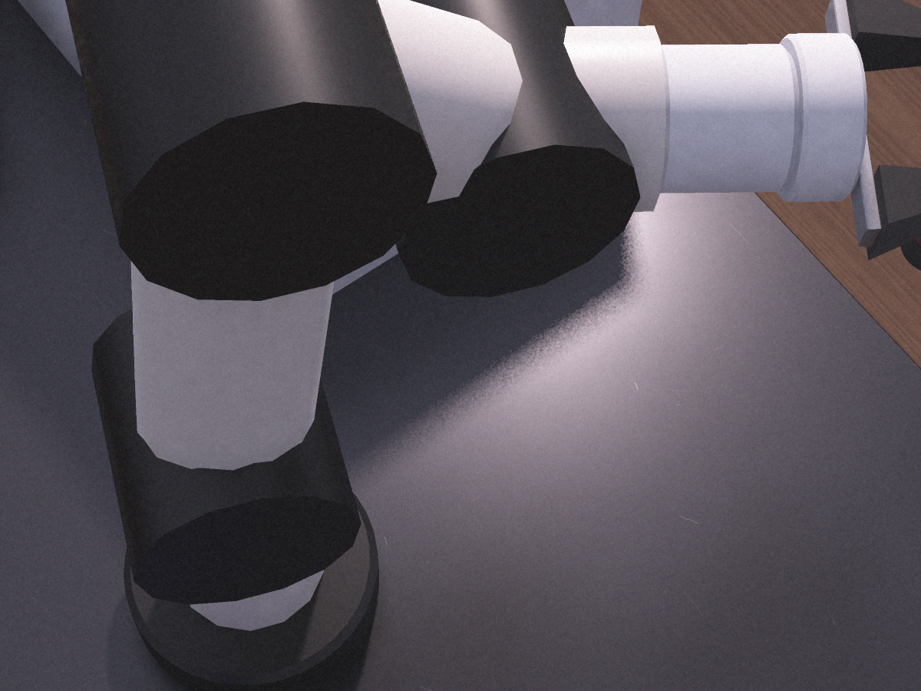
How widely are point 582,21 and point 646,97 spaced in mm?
301

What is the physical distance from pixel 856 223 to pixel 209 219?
29.4 centimetres

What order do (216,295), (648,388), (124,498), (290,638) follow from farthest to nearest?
(648,388)
(290,638)
(124,498)
(216,295)

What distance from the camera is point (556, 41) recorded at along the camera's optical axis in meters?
0.660

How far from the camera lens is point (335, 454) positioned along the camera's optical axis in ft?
2.393

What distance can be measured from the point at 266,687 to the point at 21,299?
293 millimetres

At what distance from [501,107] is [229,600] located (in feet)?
0.905

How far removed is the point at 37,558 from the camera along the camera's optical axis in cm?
90.0

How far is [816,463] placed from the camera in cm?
93.6

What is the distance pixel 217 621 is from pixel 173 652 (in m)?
0.027

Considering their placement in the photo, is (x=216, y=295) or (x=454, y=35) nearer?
(x=216, y=295)

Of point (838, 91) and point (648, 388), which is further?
point (648, 388)

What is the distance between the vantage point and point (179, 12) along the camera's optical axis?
49.6 centimetres

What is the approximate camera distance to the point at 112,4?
0.512 m

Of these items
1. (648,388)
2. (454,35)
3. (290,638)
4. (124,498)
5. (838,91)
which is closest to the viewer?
(454,35)

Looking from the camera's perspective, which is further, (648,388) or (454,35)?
(648,388)

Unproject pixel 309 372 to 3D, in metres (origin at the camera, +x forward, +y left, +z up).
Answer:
(0.659, 0.060, -0.011)

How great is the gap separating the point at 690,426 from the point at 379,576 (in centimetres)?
19.7

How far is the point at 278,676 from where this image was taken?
0.835 m

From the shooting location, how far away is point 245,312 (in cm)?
59.1

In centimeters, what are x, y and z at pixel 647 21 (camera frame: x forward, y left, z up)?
(210.2, -23.6, 40.8)

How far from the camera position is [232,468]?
68.8 cm

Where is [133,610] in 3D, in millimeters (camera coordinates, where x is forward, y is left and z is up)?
(851, 167, -135)
